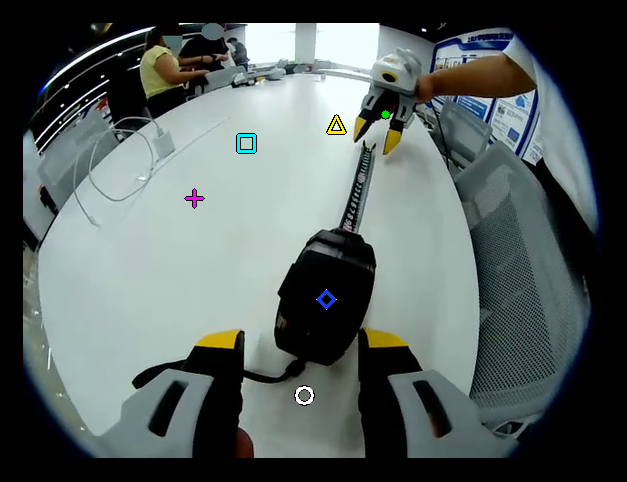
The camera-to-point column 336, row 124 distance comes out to 16 inches.
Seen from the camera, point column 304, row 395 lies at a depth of 5 inches.
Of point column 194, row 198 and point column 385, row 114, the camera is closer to point column 194, row 198.
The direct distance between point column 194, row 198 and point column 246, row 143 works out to 7 inches.
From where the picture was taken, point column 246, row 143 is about 13 inches away.
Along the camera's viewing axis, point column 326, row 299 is 3 inches out.
